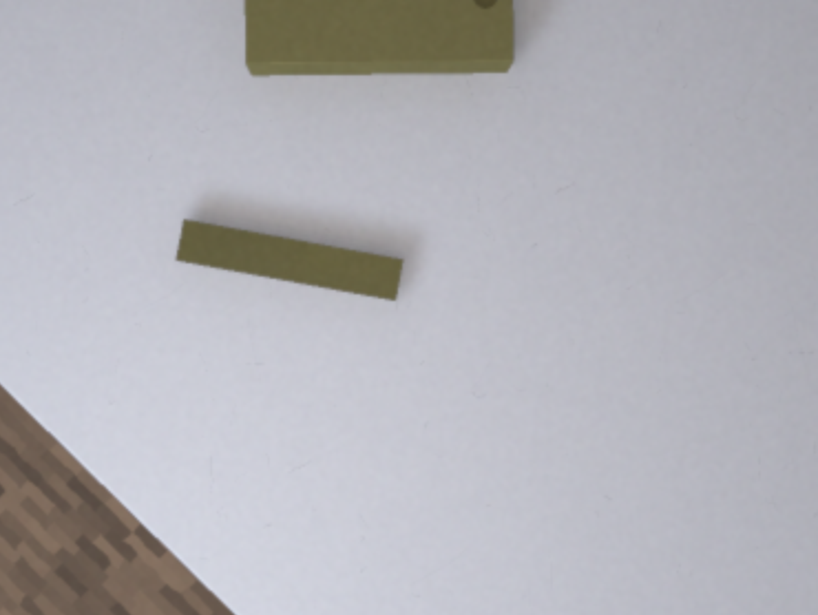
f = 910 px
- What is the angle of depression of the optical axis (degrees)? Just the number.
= 88
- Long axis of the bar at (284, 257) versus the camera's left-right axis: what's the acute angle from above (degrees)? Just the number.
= 10
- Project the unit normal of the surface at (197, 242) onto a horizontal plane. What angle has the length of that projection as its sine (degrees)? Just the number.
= 0
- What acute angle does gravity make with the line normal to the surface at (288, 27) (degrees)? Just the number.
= 0
